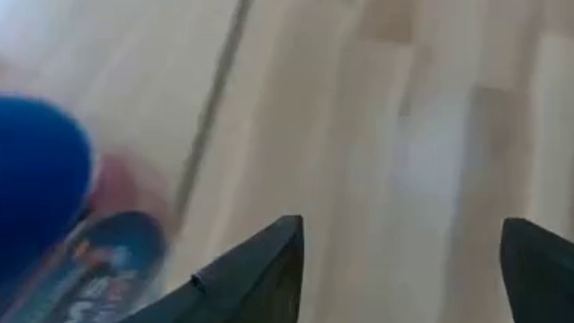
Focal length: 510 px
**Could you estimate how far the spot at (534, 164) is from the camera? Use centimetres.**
30.4

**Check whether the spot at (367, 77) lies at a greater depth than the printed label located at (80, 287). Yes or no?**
yes

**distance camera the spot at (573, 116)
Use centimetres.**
30.9

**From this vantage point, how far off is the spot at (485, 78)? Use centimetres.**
32.4

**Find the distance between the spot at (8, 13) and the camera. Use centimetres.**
19.5

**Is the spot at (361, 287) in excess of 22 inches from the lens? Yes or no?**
no

